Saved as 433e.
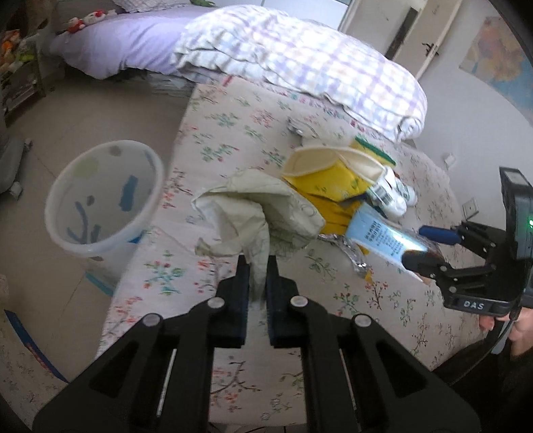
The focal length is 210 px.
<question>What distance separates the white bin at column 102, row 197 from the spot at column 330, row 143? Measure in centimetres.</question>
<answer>44cm</answer>
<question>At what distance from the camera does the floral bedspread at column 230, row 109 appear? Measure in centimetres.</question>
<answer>33cm</answer>
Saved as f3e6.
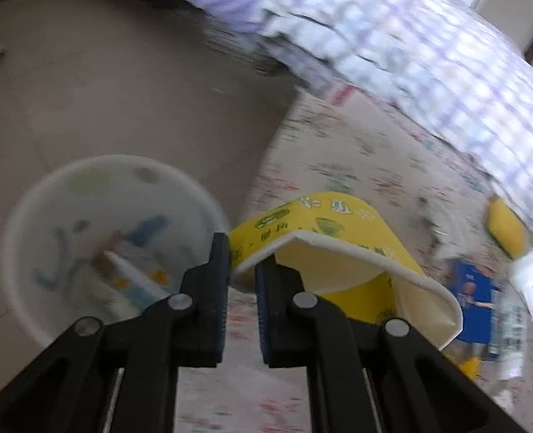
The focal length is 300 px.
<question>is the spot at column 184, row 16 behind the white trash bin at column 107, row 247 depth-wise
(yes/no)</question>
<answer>Yes</answer>
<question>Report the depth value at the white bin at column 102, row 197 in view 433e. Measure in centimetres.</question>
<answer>29cm</answer>
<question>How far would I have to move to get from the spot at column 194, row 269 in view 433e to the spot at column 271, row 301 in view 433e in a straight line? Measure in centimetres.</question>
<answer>13cm</answer>
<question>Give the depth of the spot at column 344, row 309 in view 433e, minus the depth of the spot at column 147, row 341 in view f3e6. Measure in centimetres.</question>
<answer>14cm</answer>
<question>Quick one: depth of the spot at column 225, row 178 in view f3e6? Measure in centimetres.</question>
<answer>65cm</answer>
